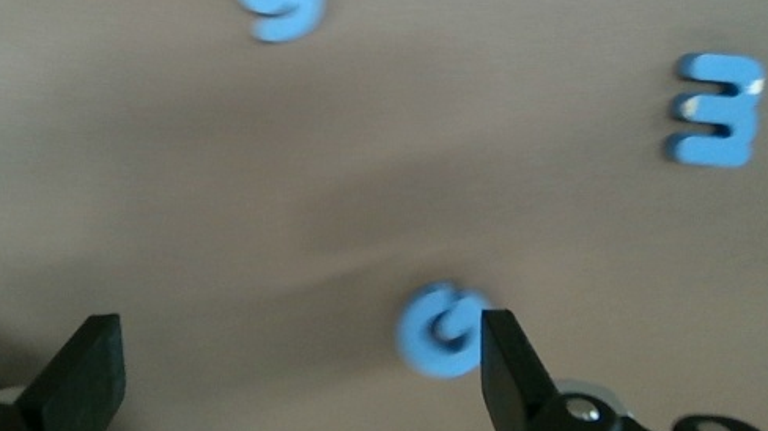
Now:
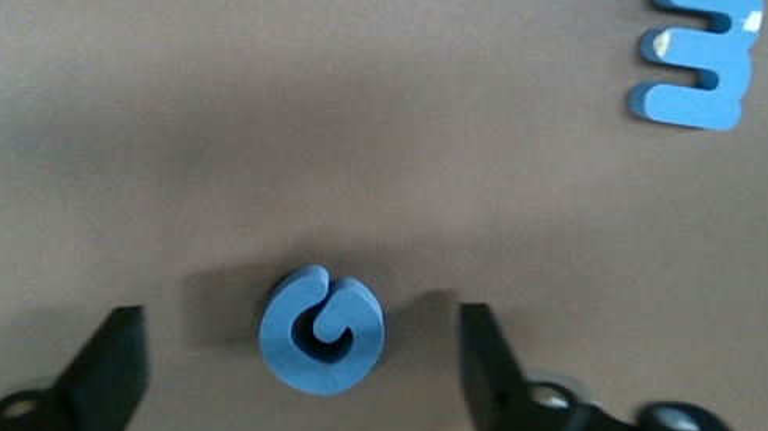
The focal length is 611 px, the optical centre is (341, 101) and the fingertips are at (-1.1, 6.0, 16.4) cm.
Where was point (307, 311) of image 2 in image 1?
[432, 317]
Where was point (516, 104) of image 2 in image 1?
[582, 155]
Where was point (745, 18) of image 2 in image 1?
[750, 84]
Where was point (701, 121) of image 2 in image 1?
[720, 161]
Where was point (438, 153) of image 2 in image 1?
[525, 195]
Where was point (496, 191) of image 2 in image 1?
[570, 220]
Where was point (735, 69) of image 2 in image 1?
[744, 122]
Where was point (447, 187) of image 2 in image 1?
[533, 219]
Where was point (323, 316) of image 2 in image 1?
[447, 320]
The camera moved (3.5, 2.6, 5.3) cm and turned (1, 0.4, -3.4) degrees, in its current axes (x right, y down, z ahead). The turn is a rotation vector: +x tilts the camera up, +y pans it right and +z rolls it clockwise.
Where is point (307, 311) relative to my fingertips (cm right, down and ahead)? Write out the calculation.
Same point in image 1: (432, 317)
Lens distortion: small
Without the rotation = (432, 317) rotated by (-1, -0.4, 3.4) degrees = (415, 334)
Disparity in x = 415 - 307 = 108 px
Pixels from centre = 415 - 341 = 74 px
Depth = (focal length * move right - pixels from centre * move ahead) / disparity = (611 * 3.5 - 74 * 5.3) / 108 = (2138.5 - 392.2) / 108 = 1746.3 / 108 = 16.2 cm
Right of the camera = (x - centre x) * depth / focal length = (307 - 341) * 16.2 / 611 = -0.9 cm
Down from the camera = (y - centre y) * depth / focal length = (311 - 101) * 16.2 / 611 = 5.6 cm
Offset = (right, down, depth) - fingertips = (-0.9, 5.6, 16.2) - (-1.1, 6.0, 16.4) = (0.2, -0.4, -0.2) cm
Is that point where the fingertips would close? yes
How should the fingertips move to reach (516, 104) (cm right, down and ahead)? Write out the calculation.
Same point in image 1: (582, 155)
Lens distortion: small
Without the rotation = (582, 155) rotated by (-1, -0.4, 3.4) degrees = (574, 180)
Disparity in y = 180 - 104 = 76 px
Pixels from centre = 180 - 101 = 79 px
Depth = (focal length * move down - pixels from centre * move ahead) / disparity = (611 * 2.6 - 79 * 5.3) / 76 = (1588.6 - 418.7) / 76 = 1169.9 / 76 = 15.4 cm
Right of the camera = (x - centre x) * depth / focal length = (516 - 341) * 15.4 / 611 = 4.4 cm
Down from the camera = (y - centre y) * depth / focal length = (104 - 101) * 15.4 / 611 = 0.1 cm
Offset = (right, down, depth) - fingertips = (4.4, 0.1, 15.4) - (-1.1, 6.0, 16.4) = (5.5, -5.9, -1.0) cm
Is that point where the fingertips would close? no
